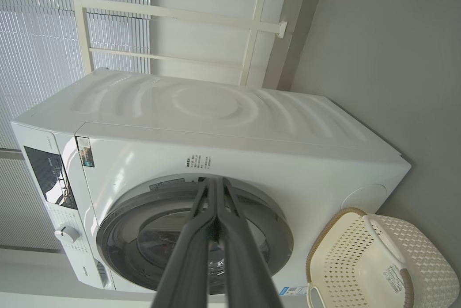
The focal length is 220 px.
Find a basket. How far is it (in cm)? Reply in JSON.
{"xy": [351, 255], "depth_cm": 57.4}
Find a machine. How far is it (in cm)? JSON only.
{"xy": [214, 109], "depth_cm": 54.7}
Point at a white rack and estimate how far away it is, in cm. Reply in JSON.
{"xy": [174, 16], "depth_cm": 107.4}
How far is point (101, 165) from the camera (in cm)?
41.4
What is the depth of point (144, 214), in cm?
46.9
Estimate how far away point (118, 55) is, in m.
1.251
